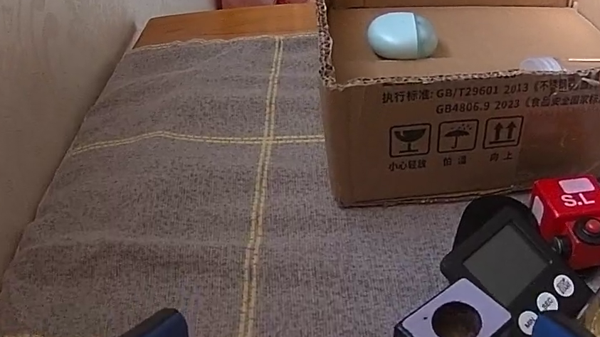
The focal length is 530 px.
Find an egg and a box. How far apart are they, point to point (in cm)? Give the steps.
Egg: pixel (399, 33), depth ≈ 36.7 cm
Box: pixel (455, 124), depth ≈ 25.5 cm
Offset in the image plane ≈ 8.1 cm
Depth offset = 36.7 - 25.5 = 11.2 cm
Straight-line distance = √(offset in the image plane² + depth offset²) = √(8.1² + 11.2²) = 13.8 cm
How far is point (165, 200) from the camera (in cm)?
28.6
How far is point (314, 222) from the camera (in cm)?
27.9
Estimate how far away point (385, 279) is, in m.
0.250
